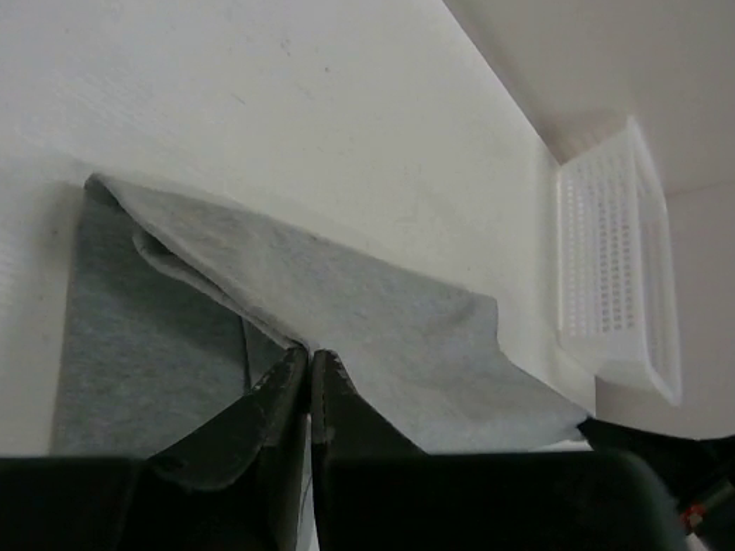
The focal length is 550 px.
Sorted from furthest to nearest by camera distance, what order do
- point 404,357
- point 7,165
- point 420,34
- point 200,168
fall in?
point 420,34
point 404,357
point 200,168
point 7,165

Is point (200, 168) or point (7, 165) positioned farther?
point (200, 168)

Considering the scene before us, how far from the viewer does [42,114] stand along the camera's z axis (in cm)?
23.0

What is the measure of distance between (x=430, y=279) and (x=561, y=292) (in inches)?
13.06

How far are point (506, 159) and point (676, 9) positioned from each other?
8.65 inches

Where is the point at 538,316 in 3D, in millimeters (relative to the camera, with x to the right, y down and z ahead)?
(205, 50, 676)

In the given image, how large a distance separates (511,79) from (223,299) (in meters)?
0.58

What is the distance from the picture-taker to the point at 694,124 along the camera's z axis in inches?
30.09

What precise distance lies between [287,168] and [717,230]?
772 millimetres

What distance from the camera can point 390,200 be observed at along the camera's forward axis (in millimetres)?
444

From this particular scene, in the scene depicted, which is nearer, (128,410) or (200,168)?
(128,410)

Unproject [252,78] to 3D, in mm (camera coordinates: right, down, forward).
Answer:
(-71, -121, 338)

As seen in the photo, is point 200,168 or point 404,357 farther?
point 404,357

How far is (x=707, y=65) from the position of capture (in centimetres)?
66.8

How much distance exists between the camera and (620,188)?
72.1 centimetres

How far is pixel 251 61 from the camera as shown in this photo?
13.34 inches

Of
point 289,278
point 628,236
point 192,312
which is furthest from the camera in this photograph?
point 628,236

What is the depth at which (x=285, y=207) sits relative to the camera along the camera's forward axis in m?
0.34

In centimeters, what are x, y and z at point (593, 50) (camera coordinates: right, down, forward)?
(26.0, -26.0, 66.3)

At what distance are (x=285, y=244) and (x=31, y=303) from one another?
5.99 inches

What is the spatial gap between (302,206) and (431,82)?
0.24m

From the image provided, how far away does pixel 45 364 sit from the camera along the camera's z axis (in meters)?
0.21

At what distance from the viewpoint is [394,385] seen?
387mm
